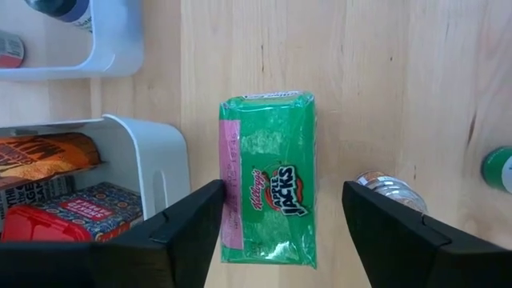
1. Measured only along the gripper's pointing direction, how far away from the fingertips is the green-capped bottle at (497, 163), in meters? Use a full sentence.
The forward offset of the green-capped bottle at (497, 163) from the gripper's fingertips along the tool axis is 0.07 m.
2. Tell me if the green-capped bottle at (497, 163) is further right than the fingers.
Yes
